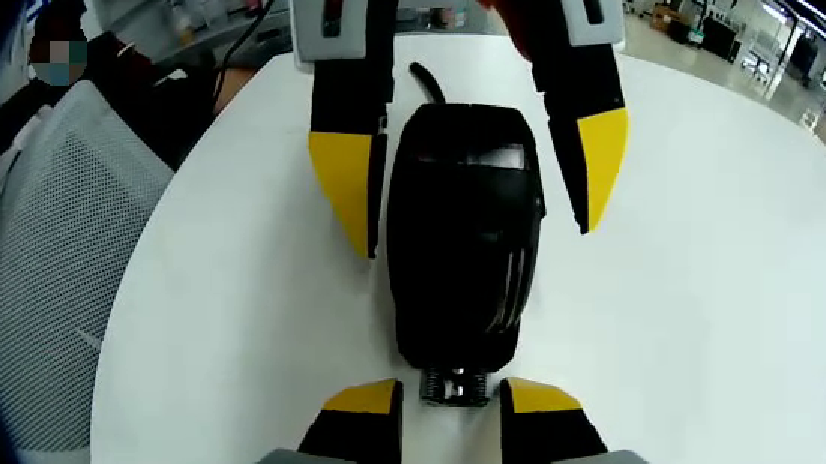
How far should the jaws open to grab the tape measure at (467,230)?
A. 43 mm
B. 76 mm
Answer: A.
